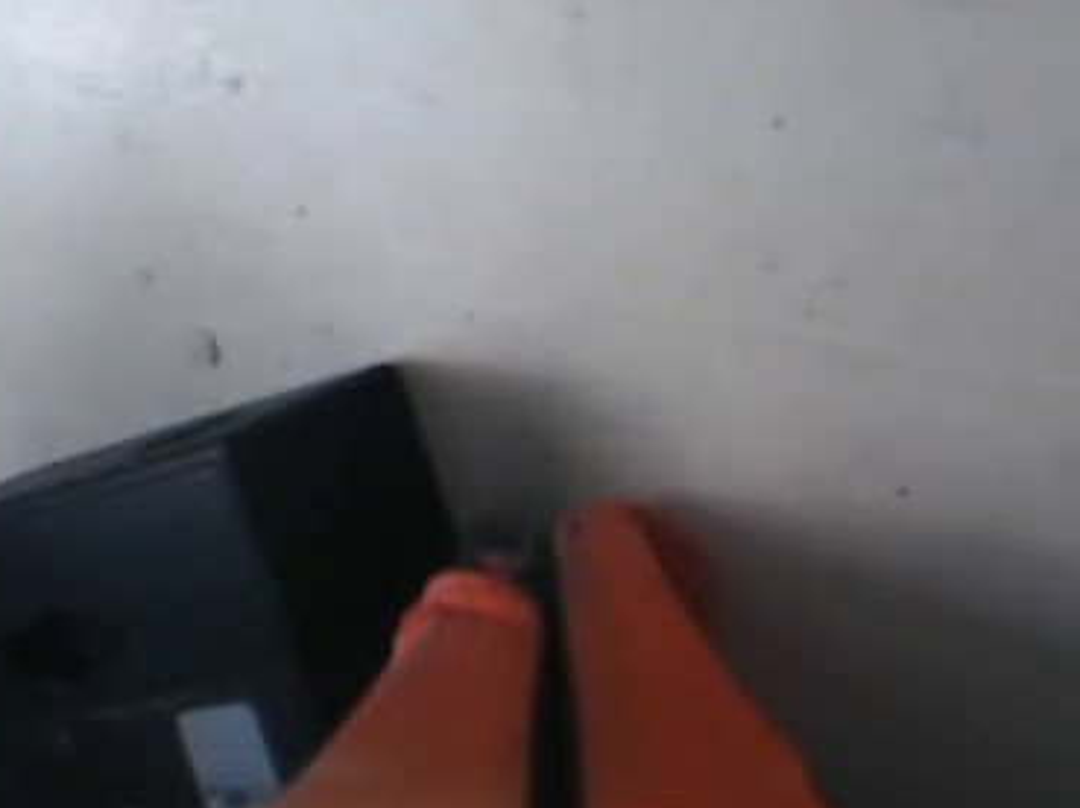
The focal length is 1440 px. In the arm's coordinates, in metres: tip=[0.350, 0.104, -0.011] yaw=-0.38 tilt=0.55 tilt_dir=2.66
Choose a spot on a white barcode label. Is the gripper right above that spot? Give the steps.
White barcode label: at (226, 745)
Going straight down, the gripper lands at: (591, 594)
Error right in the image ≈ -0.017 m
Error up in the image ≈ -0.005 m
Image right, in the arm's axes = (cos(yaw), sin(yaw)) = (cos(-0.38), sin(-0.38)) = (0.929, -0.371)
Image up, in the arm's axes = (-sin(yaw), cos(yaw)) = (0.371, 0.929)
Move = error right × image right + error up × image up = -0.017 × (0.929, -0.371) + (-0.005) × (0.371, 0.929) = (-0.018, 0.002) m
Goal = tip + move = (0.350, 0.104) + (-0.018, 0.002) = (0.332, 0.106) m
Length of the move = √((-0.018)² + 0.002²) = 0.018 m
Lined up (within 0.02 m)? 0.018 < 0.02, so yes
